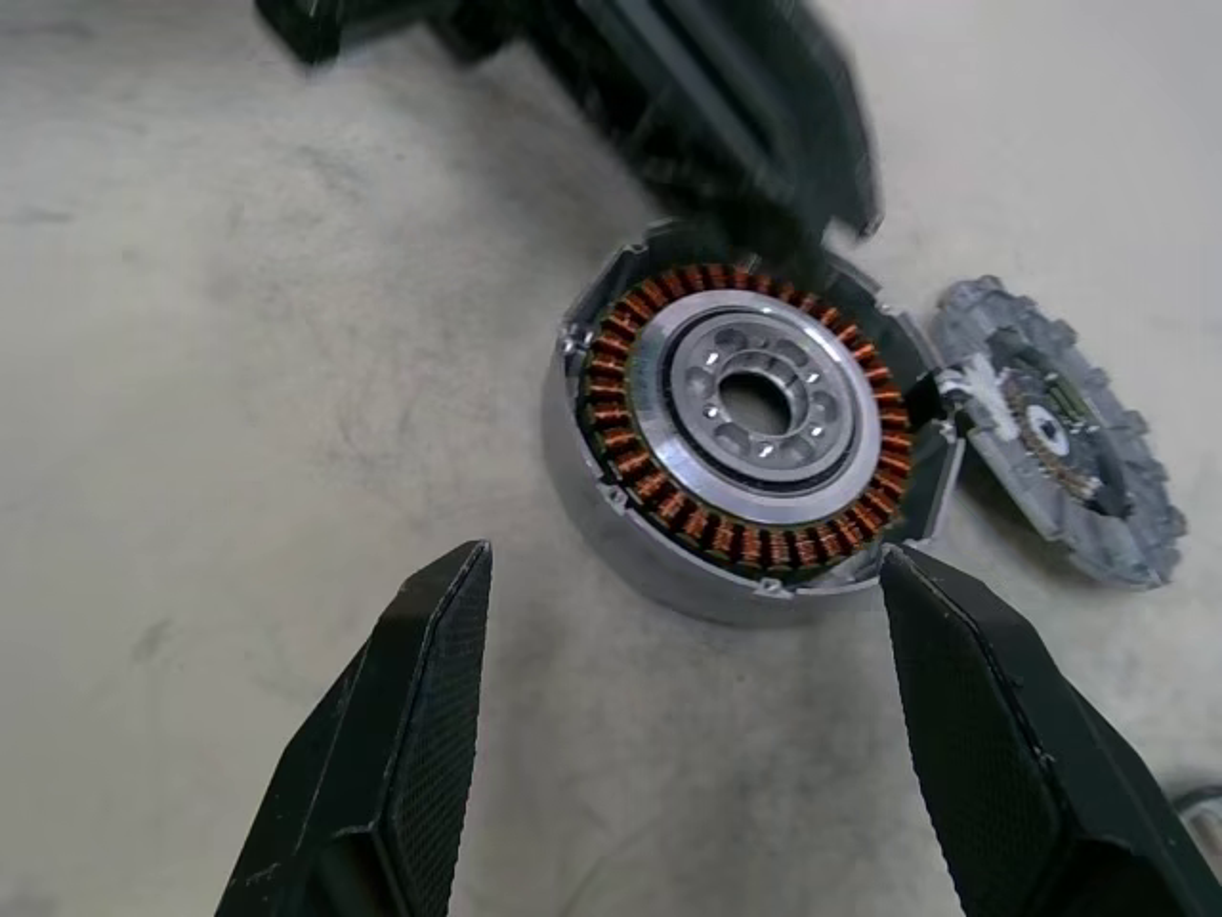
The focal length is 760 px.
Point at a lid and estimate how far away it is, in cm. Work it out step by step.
Pixel: (1051, 428)
Endpoints: (947, 291), (1169, 577)
Size in pixels = sqrt((1169 - 947)^2 + (577 - 291)^2) = 362 px
Actual size: about 8.1 cm
Distance = focal length * actual size / size in pixels = 760 * 8.1 / 362 = 17.0 cm
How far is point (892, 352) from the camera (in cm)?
16.4
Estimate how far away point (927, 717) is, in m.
0.09
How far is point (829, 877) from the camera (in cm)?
12.5
